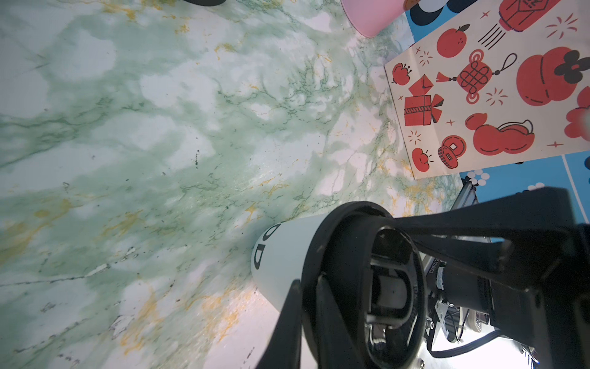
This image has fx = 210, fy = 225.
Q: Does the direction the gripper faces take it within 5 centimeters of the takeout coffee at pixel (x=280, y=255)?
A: Yes
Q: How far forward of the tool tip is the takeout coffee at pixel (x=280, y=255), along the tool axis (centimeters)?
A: Approx. 4 centimeters
